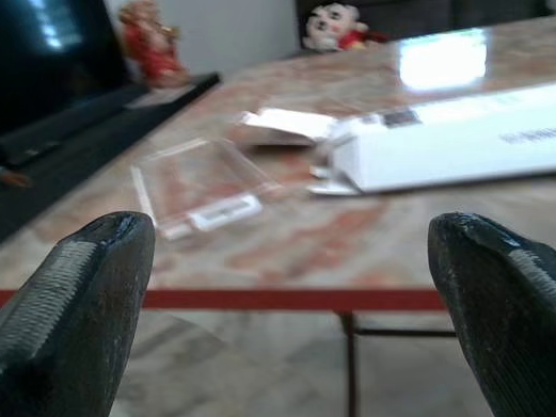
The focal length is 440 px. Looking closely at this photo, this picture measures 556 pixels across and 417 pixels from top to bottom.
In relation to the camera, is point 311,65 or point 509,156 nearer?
point 509,156

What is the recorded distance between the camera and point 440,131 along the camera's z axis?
343 mm

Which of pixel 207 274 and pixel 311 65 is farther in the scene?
pixel 311 65

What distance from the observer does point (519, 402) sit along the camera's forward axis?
2.76 inches

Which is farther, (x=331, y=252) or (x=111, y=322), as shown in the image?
(x=331, y=252)

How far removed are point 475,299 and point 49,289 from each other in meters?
0.073

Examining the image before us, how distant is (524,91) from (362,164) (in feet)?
0.516

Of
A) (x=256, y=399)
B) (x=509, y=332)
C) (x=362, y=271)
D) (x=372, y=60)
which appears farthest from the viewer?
(x=256, y=399)

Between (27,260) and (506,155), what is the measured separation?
389mm

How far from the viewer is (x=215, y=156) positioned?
475 millimetres

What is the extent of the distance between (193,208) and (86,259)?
12.28 inches

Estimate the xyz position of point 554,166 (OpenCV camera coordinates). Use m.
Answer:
(0.189, -0.029, 0.302)

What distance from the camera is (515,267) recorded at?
0.237 feet

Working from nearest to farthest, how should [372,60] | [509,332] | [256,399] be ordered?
[509,332], [372,60], [256,399]

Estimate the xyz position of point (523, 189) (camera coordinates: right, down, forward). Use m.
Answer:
(0.169, -0.013, 0.304)

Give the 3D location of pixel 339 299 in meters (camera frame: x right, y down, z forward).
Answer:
(0.036, 0.053, 0.257)

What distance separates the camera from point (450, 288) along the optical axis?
0.302ft

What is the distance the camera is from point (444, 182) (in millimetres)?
321

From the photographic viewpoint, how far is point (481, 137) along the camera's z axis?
33.0 cm

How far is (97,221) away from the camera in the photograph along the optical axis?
0.285ft

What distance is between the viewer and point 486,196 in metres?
0.304

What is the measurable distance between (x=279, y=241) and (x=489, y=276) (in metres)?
0.234

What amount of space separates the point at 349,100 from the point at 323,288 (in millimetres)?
392
